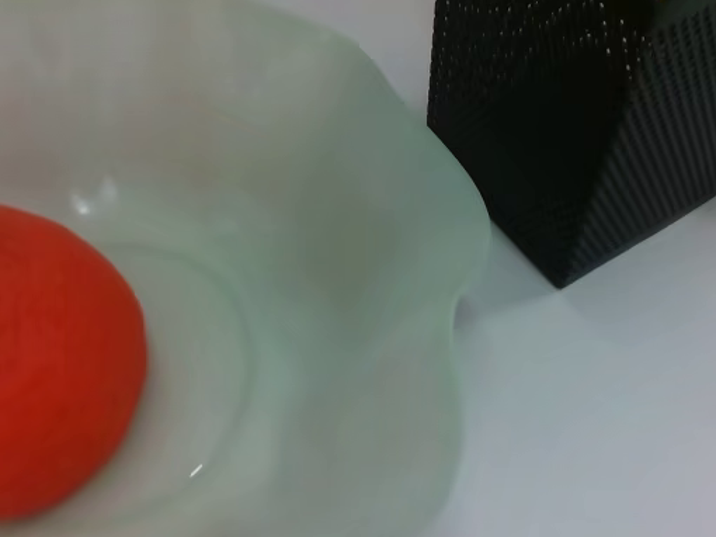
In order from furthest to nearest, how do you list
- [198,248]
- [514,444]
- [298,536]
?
[198,248] > [514,444] > [298,536]

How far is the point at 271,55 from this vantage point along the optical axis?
26.0 centimetres

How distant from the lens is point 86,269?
8.48 inches

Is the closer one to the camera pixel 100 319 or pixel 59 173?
pixel 100 319

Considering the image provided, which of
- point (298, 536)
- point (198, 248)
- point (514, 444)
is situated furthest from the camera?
point (198, 248)

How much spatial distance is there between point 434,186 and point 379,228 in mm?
21

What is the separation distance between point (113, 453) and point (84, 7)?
13.6cm

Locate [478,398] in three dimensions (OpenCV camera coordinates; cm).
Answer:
(3.4, 3.7, 24.3)

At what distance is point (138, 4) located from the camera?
0.870ft

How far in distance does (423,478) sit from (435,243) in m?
0.062

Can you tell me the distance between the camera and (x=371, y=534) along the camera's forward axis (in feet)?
0.607

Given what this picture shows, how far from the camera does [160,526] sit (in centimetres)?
22.2

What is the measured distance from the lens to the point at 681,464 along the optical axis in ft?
0.759

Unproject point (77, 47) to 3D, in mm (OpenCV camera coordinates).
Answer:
(-87, -69, 266)

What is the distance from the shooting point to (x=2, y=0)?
0.262m

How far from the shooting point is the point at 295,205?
262 millimetres

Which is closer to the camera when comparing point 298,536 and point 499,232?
point 298,536

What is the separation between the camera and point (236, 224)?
27.2 centimetres

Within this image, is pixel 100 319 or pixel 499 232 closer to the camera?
pixel 100 319

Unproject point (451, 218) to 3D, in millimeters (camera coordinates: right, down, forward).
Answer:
(24, -13, 220)

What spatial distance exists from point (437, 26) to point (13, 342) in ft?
0.470

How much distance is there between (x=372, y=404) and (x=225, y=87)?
0.114 meters

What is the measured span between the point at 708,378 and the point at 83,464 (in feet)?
0.559
